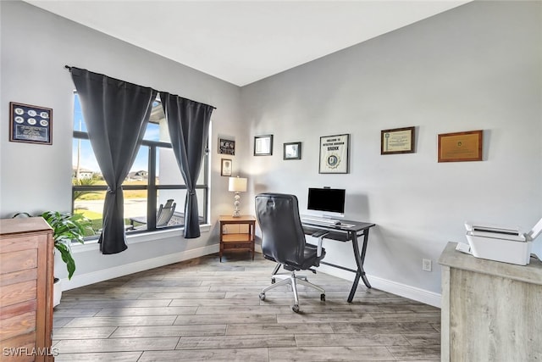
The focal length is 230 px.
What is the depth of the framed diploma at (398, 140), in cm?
251.6
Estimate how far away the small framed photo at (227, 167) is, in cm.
395.5
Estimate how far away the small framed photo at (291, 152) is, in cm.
345.0
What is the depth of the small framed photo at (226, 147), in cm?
396.5
